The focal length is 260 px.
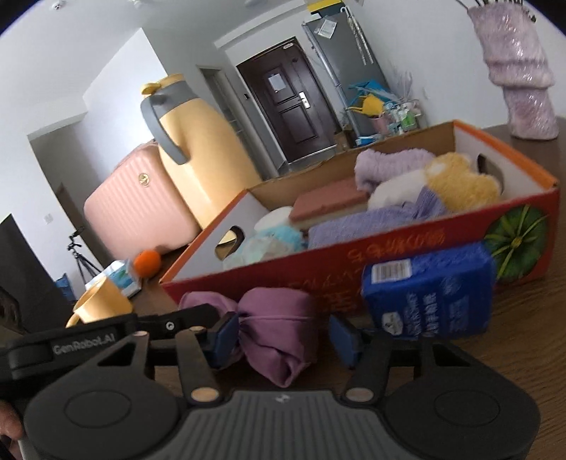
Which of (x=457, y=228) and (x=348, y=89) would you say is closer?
(x=457, y=228)

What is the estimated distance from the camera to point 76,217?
3238mm

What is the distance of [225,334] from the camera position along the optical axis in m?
0.105

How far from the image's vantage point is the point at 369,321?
0.556 feet

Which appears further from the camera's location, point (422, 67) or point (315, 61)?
point (315, 61)

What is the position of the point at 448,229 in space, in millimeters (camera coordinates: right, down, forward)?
(87, -14, 119)

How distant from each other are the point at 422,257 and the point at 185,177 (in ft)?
1.194

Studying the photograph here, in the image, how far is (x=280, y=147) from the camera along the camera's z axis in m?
4.418

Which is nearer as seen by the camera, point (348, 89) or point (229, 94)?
point (348, 89)

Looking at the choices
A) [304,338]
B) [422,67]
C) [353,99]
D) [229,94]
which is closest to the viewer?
[304,338]

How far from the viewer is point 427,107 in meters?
1.335

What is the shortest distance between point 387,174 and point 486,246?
0.525 feet

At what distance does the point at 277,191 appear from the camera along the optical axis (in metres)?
0.378

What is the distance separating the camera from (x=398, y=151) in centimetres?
29.2

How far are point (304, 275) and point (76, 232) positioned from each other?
271.9 cm

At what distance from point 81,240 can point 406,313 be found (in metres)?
2.852

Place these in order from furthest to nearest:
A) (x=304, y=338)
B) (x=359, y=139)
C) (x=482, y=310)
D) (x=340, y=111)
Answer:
(x=340, y=111)
(x=359, y=139)
(x=304, y=338)
(x=482, y=310)

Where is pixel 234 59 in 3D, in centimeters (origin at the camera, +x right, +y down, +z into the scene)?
(-86.2, -337.5, 357.1)

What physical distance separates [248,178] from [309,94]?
4.250 meters

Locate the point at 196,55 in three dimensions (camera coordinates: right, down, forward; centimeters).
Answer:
(-118.8, -270.1, 263.9)

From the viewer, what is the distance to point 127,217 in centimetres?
49.6

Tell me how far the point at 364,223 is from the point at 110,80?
3486 mm

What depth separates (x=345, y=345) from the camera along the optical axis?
3.82 inches
